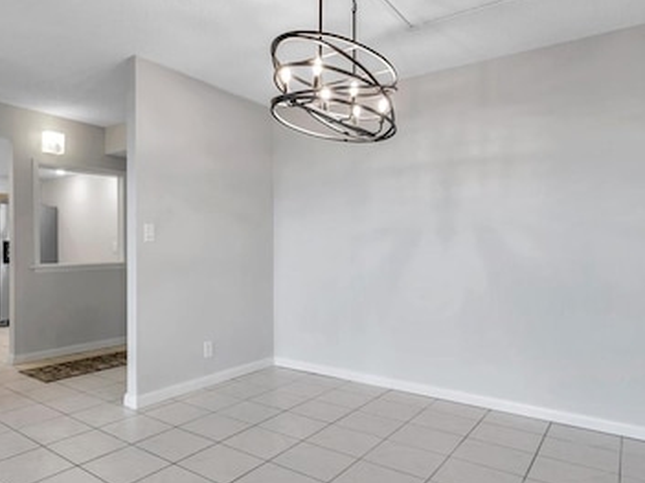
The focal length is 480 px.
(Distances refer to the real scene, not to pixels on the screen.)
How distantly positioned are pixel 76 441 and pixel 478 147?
3551 mm

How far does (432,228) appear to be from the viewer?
164 inches

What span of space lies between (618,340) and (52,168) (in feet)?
16.8

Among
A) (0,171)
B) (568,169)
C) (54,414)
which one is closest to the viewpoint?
(54,414)

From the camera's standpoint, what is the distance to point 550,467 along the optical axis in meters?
3.03

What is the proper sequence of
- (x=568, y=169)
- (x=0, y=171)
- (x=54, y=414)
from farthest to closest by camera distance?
(x=0, y=171)
(x=568, y=169)
(x=54, y=414)

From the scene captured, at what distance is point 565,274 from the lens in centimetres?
376

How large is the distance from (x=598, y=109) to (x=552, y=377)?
1.85 m

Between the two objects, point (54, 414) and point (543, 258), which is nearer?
point (54, 414)

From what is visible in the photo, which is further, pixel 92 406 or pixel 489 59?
pixel 489 59

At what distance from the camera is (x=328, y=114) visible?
250cm

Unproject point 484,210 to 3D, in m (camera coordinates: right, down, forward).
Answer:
(1.15, -0.24, 4.01)

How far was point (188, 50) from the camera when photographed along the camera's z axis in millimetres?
3372

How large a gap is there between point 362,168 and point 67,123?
127 inches

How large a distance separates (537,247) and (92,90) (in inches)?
150

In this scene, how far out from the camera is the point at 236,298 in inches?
173

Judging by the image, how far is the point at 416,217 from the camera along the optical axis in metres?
4.23

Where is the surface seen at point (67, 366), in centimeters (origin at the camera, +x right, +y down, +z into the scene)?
(-256, 125, 440)

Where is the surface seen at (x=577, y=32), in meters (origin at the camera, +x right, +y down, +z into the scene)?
(1.62, -1.39, 3.63)

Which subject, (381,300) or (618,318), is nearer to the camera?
(618,318)

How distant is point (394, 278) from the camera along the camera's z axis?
14.2 ft

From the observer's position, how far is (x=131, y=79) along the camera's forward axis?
3.42 m

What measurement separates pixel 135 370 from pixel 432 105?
10.3ft
